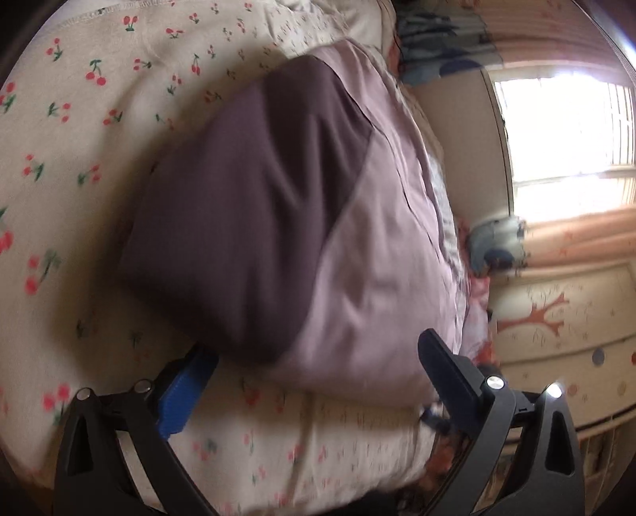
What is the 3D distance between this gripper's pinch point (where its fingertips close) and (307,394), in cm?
6.6

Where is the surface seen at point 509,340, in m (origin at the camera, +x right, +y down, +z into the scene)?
(1.284, 0.497, 1.220)

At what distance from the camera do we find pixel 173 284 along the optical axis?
0.07 metres

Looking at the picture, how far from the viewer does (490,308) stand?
4.655ft

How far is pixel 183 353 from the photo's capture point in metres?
0.10

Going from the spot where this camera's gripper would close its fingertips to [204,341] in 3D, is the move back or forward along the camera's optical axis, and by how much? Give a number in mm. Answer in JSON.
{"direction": "back", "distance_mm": 46}

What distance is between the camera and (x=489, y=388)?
61 mm

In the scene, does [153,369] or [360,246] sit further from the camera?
[360,246]

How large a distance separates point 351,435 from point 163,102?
291 millimetres

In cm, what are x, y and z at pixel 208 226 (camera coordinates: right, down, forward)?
(-3.7, -1.4, 7.5)

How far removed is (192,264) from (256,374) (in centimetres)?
8.8

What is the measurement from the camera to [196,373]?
0.275ft

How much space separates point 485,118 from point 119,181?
1245 millimetres

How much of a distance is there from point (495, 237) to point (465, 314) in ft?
1.61

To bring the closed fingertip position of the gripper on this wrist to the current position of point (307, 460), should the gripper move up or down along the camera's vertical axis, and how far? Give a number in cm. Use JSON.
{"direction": "down", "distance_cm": 11.1}

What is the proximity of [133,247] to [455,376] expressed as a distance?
12.2 cm

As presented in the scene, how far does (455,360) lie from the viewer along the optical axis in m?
0.08

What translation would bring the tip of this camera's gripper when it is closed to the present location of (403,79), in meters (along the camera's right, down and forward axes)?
(0.324, -0.752, 0.564)

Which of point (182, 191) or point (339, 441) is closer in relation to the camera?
point (182, 191)

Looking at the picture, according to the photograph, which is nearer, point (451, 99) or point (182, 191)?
point (182, 191)

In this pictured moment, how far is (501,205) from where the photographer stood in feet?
3.45

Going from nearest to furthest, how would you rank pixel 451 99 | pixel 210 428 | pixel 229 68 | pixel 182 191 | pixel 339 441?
pixel 182 191, pixel 210 428, pixel 229 68, pixel 339 441, pixel 451 99

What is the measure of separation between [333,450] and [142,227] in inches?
8.35

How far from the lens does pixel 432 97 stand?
774 mm

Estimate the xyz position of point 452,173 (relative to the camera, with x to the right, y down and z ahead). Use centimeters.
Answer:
(67.2, -46.9, 103.6)

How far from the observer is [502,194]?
3.282 feet

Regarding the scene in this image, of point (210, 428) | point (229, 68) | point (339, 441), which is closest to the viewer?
point (210, 428)
